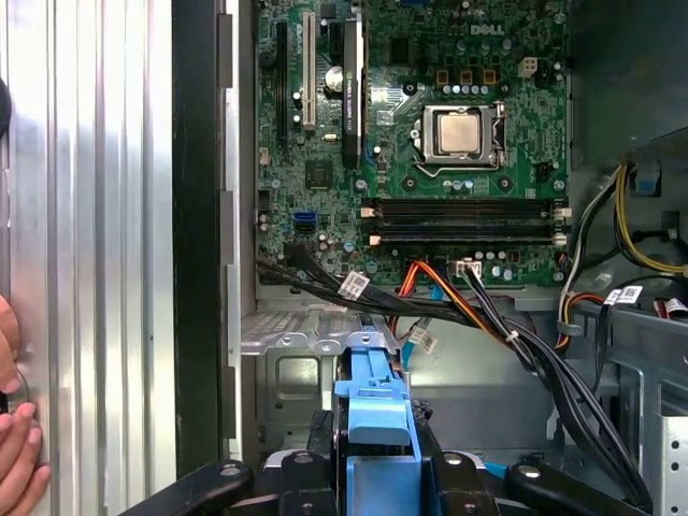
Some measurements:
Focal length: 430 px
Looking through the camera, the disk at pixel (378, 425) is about 120 mm away.
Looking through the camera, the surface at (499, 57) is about 330 mm away.
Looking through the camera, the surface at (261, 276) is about 323 mm away.
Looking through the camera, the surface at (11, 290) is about 352 mm away.
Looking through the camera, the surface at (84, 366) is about 354 mm away.
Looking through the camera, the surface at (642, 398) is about 251 mm away.
